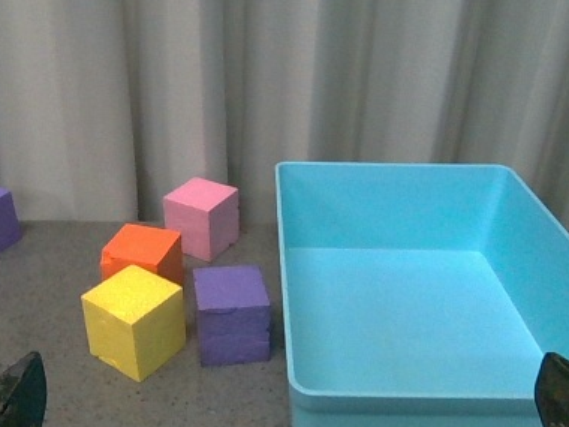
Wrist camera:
Point (199, 117) has a depth from the camera of 661 mm.
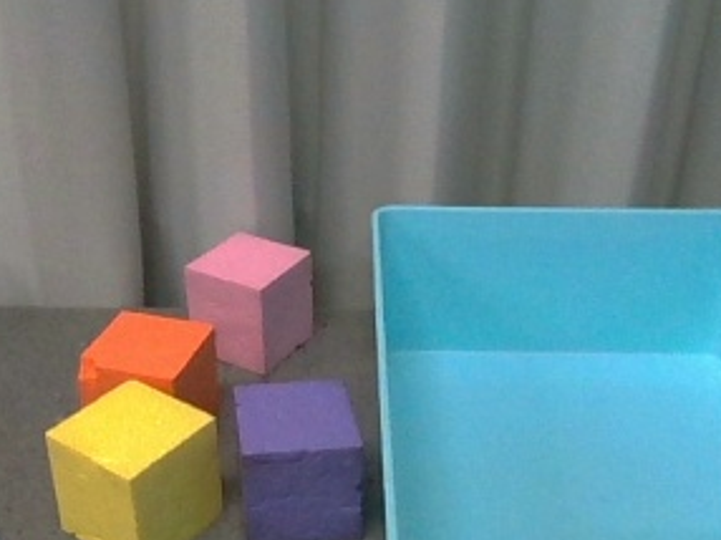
Point (160, 442) has a depth from the camera of 472 mm.
